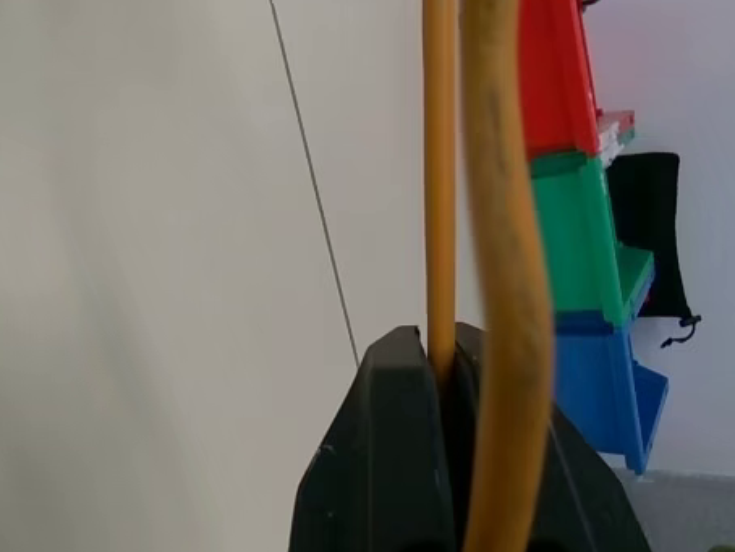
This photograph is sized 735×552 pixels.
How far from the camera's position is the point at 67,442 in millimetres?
185

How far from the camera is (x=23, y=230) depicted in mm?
179

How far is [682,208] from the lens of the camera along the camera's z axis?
59.2cm

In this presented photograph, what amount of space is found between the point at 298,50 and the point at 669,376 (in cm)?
53.2

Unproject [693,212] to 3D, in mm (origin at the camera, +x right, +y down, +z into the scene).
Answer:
(302, -59, 589)

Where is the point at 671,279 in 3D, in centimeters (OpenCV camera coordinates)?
(28.6, 0.3, 59.9)

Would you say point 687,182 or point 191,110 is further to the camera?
point 687,182

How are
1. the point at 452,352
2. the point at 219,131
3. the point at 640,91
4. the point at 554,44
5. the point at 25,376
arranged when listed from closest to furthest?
the point at 452,352, the point at 25,376, the point at 219,131, the point at 554,44, the point at 640,91

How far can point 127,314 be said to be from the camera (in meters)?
0.20

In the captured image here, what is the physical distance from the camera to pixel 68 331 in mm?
188

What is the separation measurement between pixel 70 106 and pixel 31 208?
3.5cm

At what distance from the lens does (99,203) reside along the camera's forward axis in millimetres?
200

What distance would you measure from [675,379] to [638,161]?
23.0 centimetres

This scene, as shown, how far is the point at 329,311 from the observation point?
11.85 inches

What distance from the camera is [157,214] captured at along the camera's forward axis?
0.718ft

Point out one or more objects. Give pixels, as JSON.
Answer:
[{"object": "yellow wire", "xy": [484, 224]}]

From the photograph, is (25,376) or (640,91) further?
(640,91)

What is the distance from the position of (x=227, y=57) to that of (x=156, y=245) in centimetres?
8.5
